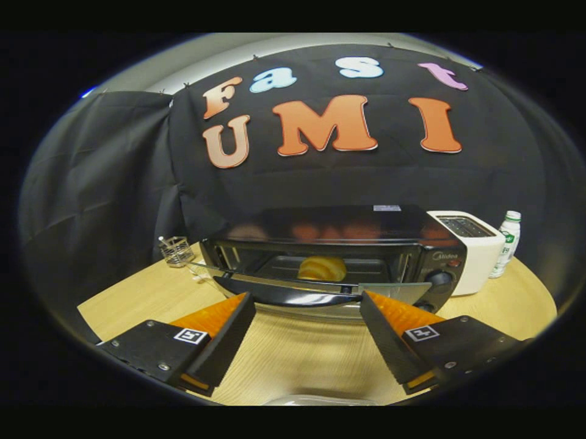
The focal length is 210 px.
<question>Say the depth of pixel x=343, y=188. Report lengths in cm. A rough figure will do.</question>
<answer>64 centimeters</answer>
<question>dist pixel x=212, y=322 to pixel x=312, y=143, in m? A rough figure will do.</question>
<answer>0.62 meters</answer>
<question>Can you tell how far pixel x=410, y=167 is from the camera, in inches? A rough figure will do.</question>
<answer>20 inches</answer>
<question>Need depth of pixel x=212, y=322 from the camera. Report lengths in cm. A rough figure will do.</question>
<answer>9 centimeters</answer>
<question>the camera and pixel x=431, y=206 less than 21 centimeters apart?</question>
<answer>no</answer>
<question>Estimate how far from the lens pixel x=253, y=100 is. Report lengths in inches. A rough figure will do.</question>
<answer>24 inches</answer>
